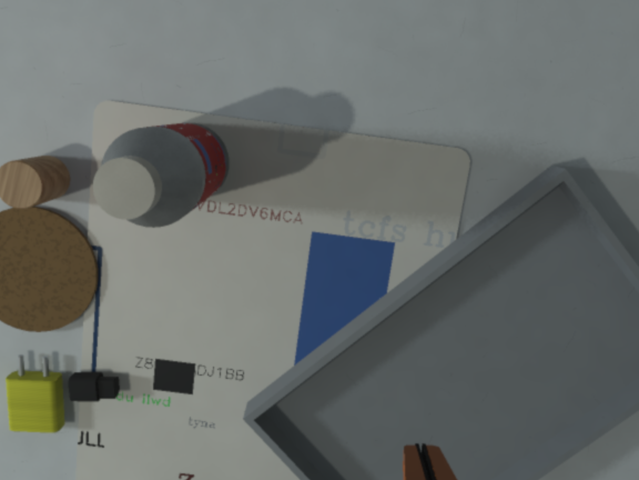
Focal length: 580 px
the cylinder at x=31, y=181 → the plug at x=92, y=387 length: 16.3 cm.
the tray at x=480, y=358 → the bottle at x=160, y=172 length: 28.5 cm.
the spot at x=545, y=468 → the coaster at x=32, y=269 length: 41.5 cm.
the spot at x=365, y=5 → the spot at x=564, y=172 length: 17.8 cm.
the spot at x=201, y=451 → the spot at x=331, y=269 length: 18.5 cm.
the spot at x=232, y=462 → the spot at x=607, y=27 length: 43.1 cm.
